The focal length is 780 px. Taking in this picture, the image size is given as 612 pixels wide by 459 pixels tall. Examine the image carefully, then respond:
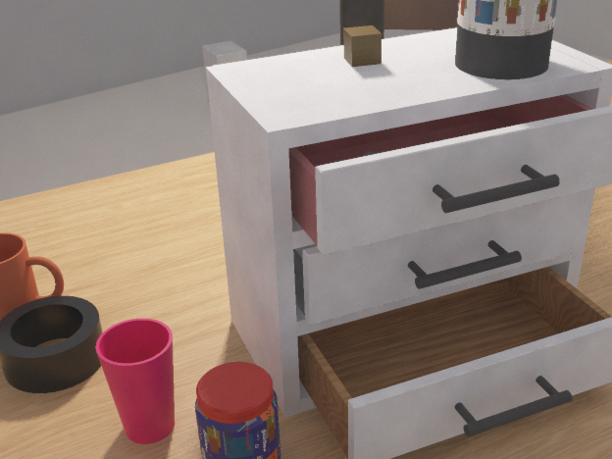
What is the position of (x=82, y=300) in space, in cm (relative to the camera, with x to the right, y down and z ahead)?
(-25.2, 8.0, 88.2)

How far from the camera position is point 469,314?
88.2 cm

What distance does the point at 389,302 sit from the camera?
744 mm

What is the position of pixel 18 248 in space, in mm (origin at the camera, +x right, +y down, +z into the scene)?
(-342, 23, 929)

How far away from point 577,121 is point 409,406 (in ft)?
0.947

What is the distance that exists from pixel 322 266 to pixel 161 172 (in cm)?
64.6

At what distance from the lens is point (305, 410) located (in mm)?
784

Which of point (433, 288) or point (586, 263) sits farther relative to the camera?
point (586, 263)

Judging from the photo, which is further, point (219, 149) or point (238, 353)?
point (238, 353)

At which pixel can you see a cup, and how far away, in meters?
(140,381), 0.703 meters

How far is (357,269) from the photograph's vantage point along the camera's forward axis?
70.9 cm

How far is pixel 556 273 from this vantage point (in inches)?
33.10

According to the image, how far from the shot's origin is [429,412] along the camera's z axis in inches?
27.24

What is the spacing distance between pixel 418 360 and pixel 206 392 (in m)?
0.253

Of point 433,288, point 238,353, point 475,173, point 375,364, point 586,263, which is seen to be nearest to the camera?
point 475,173

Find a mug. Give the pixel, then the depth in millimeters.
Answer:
(1,279), 876 millimeters

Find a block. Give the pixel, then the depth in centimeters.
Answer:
(362, 45), 74.7 centimeters

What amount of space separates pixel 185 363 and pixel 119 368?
16.8cm

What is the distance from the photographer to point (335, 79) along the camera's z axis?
725mm

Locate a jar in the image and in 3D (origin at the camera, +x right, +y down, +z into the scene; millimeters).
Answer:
[238,427], at (-56, 166, 652)

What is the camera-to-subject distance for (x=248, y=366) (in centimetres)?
69.3
